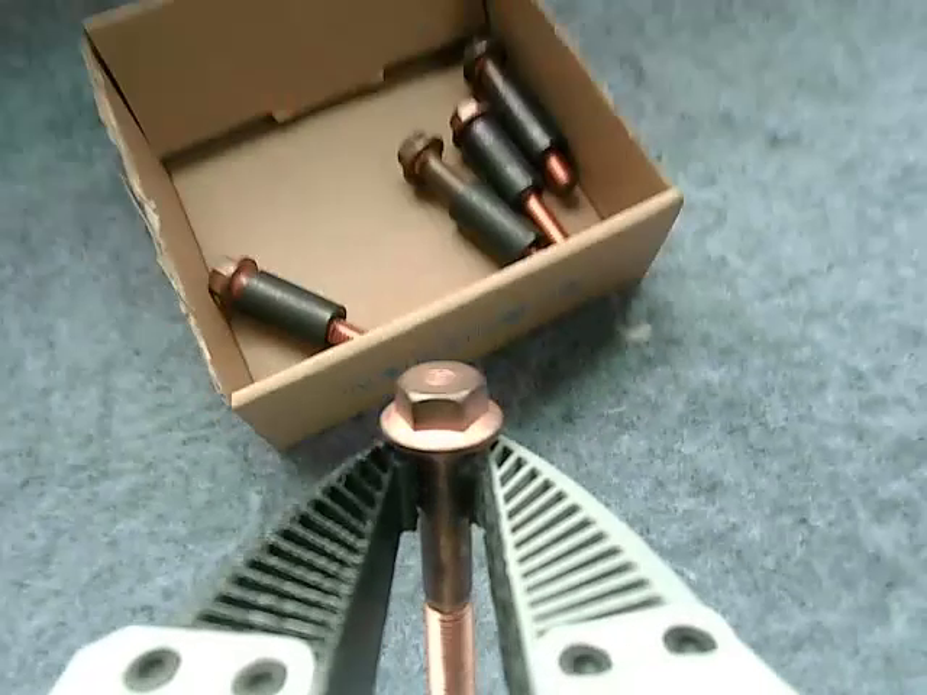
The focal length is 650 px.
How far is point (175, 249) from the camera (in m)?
0.21
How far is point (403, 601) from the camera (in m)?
0.21
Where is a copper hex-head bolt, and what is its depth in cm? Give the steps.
Location: (529, 123)
Edges: (469, 44), (571, 189)
Span in pixels = sqrt((571 - 469)^2 + (189 - 44)^2) = 177 px
Actual span: about 7.4 cm
Distance = focal length * actual span / span in pixels = 650 * 7.4 / 177 = 27.2 cm
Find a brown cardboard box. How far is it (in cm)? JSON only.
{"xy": [255, 116], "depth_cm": 26.6}
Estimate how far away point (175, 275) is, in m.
0.20
